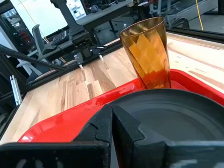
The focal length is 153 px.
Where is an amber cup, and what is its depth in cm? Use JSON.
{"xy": [146, 53], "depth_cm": 29.7}
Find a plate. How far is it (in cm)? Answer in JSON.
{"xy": [188, 114], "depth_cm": 26.9}
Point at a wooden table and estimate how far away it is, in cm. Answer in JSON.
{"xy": [86, 81], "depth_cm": 58.5}
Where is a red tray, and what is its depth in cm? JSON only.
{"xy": [81, 114], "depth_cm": 41.2}
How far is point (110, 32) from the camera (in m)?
3.844
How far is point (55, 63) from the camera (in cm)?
109.3
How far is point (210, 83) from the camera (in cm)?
32.4
